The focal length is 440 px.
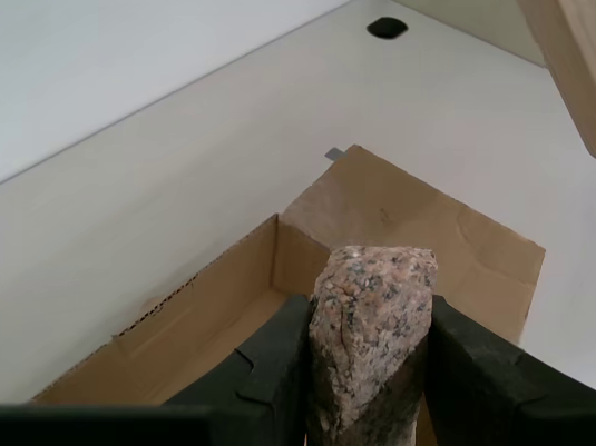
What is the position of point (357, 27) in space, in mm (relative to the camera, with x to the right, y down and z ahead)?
(105, -347, 787)

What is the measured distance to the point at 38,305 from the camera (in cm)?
38.6

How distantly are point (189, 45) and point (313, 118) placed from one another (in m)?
0.184

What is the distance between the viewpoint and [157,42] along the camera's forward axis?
0.540m

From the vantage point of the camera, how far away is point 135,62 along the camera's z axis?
0.528 m

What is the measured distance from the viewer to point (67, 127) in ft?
1.635

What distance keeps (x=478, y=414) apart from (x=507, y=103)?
0.724 meters

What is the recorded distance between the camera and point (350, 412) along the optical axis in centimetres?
7.9

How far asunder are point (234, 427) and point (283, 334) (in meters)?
0.038

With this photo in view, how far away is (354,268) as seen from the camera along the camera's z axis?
0.083 m

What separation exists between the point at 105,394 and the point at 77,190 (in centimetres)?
26.3

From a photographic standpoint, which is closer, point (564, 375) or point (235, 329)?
point (564, 375)

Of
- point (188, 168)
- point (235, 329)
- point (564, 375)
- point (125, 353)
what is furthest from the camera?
point (188, 168)

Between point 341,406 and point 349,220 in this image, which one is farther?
point 349,220

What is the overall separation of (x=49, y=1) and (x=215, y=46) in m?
0.234

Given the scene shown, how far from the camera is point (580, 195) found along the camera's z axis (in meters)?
0.562

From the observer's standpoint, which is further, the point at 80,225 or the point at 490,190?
the point at 490,190

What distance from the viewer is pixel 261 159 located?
0.536 metres

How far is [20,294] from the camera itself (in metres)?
0.391

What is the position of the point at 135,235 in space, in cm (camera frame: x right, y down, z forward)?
(-16.1, 1.3, 44.5)

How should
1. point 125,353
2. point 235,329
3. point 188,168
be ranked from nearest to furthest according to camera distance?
point 125,353 < point 235,329 < point 188,168

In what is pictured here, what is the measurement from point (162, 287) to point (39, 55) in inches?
9.92

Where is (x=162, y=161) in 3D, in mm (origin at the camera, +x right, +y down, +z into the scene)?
(-155, -70, 515)
